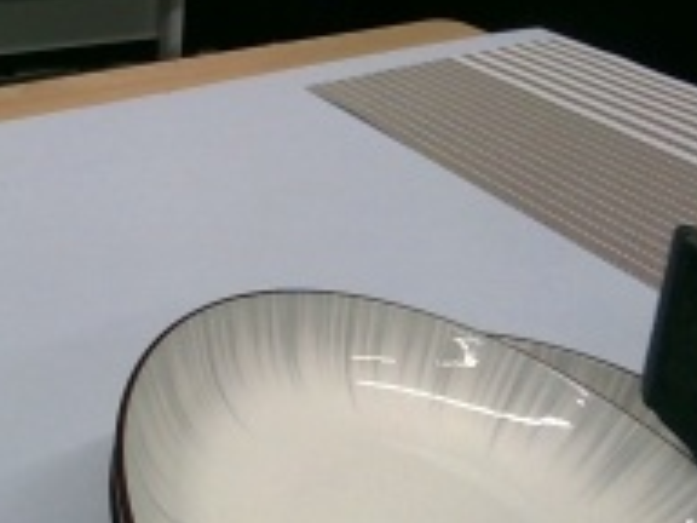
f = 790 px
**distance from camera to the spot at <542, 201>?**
Depth: 0.465m.

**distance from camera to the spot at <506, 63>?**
Depth: 0.650m.

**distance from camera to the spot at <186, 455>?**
Depth: 0.217m.

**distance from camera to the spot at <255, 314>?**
Depth: 0.251m.

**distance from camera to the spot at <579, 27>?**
Depth: 1.155m.

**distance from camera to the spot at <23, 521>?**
Depth: 0.233m.

